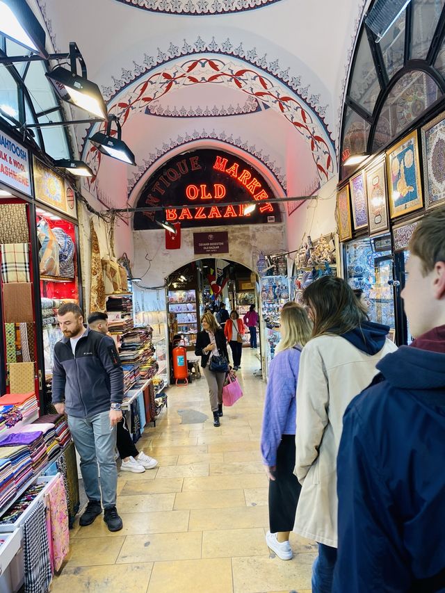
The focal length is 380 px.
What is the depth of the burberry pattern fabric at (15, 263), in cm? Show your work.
Endpoints: (16, 243), (15, 283)
Physical size ≈ 33.5 cm
Size in pixels = √((16 - 15)² + (283 - 243)²) = 40 px
Depth = focal length · physical size / size in pixels = 380 · 33.5 / 40 = 318.2 cm
